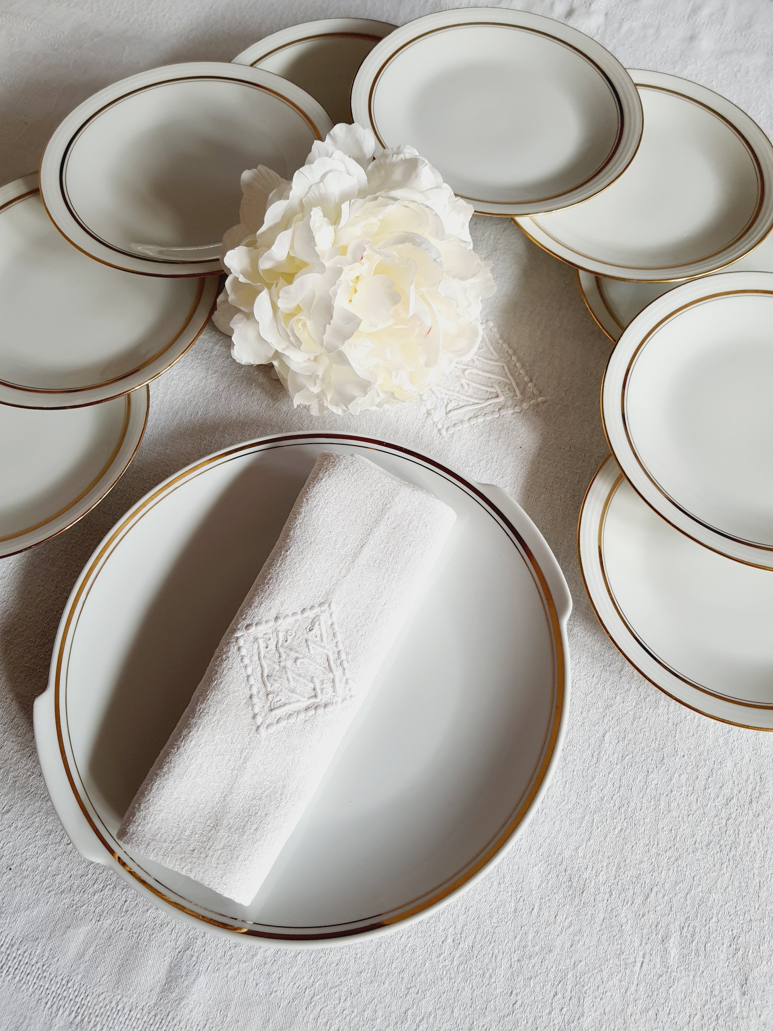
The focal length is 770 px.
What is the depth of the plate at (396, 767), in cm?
41.3
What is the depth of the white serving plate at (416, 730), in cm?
41.3
